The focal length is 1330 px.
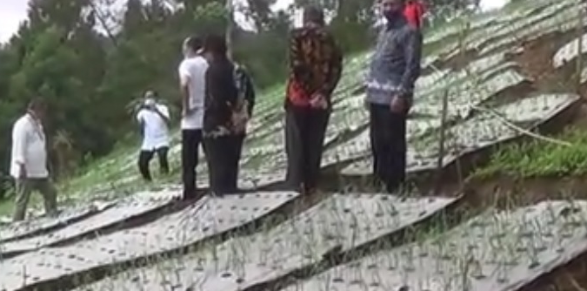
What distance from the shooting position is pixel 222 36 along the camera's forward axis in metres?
10.5

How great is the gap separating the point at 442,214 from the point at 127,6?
29562mm

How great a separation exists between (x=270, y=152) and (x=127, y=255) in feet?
18.1

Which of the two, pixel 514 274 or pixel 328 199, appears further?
pixel 328 199

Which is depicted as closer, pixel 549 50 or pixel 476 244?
pixel 476 244

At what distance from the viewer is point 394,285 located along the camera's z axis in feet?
20.7

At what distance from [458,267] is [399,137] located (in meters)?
2.94

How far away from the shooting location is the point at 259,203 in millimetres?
9547

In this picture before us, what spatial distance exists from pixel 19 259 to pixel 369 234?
9.07 ft

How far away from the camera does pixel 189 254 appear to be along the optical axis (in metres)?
8.15

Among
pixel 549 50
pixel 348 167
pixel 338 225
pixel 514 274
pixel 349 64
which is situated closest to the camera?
pixel 514 274

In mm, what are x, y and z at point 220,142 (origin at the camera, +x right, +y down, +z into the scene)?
(-568, -24, 10356)

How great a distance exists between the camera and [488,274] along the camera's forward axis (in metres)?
6.09

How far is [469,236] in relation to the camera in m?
7.02

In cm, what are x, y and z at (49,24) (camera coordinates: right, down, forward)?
(-657, -324, 3570)

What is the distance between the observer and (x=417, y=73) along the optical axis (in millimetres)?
8946

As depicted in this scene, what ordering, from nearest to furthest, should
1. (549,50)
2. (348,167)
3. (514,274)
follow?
(514,274) < (348,167) < (549,50)

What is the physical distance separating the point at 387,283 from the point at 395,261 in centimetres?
44

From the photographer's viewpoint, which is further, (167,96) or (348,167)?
(167,96)

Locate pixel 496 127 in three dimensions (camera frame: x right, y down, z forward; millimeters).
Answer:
(1580, -139, 10466)

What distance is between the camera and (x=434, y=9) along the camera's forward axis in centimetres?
2812

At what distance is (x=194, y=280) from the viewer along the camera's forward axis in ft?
23.8

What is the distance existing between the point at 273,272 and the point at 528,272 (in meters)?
1.61
